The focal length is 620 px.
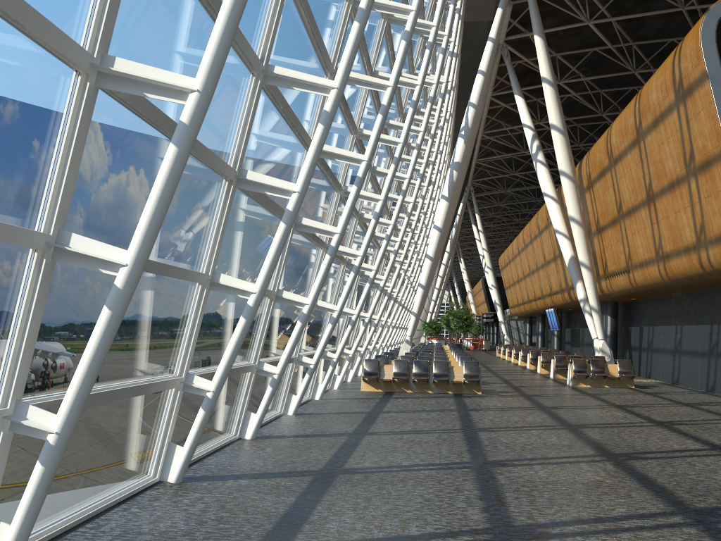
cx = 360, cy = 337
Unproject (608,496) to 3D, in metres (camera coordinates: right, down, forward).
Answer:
(2.52, 1.61, 6.29)

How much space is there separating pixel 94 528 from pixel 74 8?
3.79 meters

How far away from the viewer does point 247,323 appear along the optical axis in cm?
648

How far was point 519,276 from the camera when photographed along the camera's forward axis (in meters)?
42.9

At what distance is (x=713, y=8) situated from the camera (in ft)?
40.7

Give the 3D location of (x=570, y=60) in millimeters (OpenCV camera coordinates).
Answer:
(12130, -15980, 35827)

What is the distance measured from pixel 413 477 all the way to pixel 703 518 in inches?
113

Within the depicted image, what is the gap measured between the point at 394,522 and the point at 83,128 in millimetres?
3825

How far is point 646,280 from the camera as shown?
18673mm

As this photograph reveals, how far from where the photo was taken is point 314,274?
465 inches

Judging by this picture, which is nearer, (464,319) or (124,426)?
(124,426)

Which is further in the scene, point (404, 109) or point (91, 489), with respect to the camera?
point (404, 109)

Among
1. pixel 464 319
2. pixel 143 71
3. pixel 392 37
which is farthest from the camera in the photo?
pixel 464 319

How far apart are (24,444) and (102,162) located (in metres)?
2.01

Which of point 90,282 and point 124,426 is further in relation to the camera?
point 124,426

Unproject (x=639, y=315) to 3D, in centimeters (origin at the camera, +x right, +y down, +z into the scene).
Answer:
(1108, -87, 2464)

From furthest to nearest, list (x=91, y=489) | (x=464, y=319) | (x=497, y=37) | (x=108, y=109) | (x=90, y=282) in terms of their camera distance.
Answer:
(x=464, y=319)
(x=497, y=37)
(x=91, y=489)
(x=90, y=282)
(x=108, y=109)

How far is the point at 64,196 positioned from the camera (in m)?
3.86

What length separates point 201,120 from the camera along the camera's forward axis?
12.3 feet

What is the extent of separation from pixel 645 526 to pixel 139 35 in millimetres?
5542

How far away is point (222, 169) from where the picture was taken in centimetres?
609

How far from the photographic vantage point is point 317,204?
10.6 m

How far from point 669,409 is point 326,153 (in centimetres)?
972
